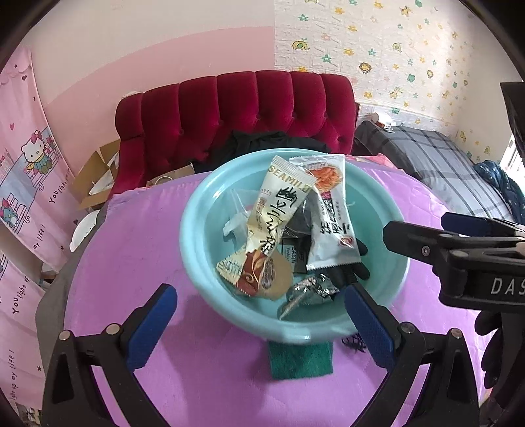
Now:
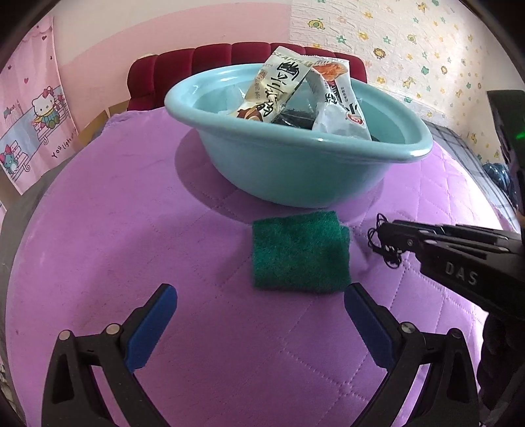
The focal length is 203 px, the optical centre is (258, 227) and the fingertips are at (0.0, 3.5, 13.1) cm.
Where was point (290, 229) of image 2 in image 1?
[294, 351]
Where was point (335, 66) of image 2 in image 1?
[331, 171]
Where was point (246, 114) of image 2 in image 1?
[253, 259]
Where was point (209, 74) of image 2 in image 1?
[208, 182]
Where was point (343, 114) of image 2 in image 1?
[336, 242]
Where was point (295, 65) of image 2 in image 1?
[293, 192]
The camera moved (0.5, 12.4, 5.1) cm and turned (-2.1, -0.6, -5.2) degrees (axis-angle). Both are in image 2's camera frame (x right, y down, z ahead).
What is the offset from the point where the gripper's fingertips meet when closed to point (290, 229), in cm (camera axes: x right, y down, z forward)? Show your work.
Match in image 1: (294, 351)
Lens distortion: too large to triangulate
Depth ≈ 15.7 cm
Right of the camera = (x - centre x) * depth / focal length = (290 - 258) * 15.7 / 203 = 2.5 cm
Down from the camera = (y - centre y) * depth / focal length = (229 - 227) * 15.7 / 203 = 0.2 cm
Offset = (right, down, depth) - fingertips = (2.5, 0.2, 15.7) - (0.0, 3.5, 13.1) = (2.5, -3.3, 2.6) cm
Is that point where the fingertips would close? no
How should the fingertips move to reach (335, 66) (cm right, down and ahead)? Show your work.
Match in image 1: (331, 171)
Lens distortion: too large to triangulate
Depth ≈ 17.1 cm
Right of the camera ≈ 9.1 cm
Down from the camera ≈ -19.1 cm
Offset = (right, down, depth) - fingertips = (9.1, -19.1, 17.1) - (0.0, 3.5, 13.1) = (9.1, -22.6, 4.0) cm
Is that point where the fingertips would close? no
